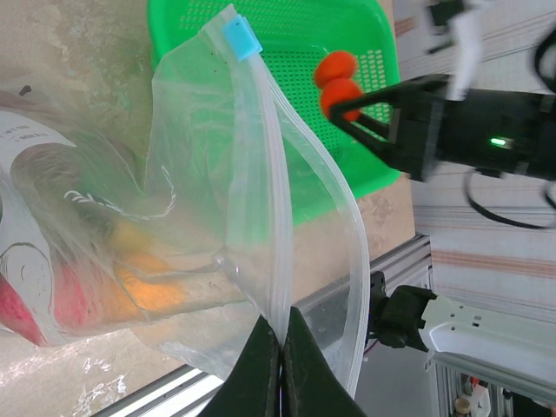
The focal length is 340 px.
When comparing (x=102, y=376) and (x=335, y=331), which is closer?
(x=102, y=376)

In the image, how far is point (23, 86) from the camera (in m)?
0.292

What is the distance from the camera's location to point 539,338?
384mm

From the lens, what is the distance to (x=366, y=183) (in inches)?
18.48

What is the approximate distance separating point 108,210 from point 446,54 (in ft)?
2.304

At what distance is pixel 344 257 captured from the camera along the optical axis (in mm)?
586

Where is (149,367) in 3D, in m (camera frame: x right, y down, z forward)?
(-0.137, 0.177, 0.369)

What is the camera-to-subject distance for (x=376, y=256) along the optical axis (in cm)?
65.2

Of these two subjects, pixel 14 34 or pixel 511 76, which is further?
pixel 511 76

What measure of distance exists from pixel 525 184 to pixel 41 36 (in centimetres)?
76.7

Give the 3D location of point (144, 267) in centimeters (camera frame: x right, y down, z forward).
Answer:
(-12.5, 5.8, 32.5)

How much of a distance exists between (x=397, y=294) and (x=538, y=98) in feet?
1.188

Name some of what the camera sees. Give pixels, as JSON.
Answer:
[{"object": "light-blue slider", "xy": [241, 37]}]

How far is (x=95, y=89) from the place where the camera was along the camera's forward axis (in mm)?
330

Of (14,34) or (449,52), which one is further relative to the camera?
(449,52)

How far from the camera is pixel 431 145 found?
0.238 metres

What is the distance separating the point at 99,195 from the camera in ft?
1.039

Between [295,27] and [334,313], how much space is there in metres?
0.439
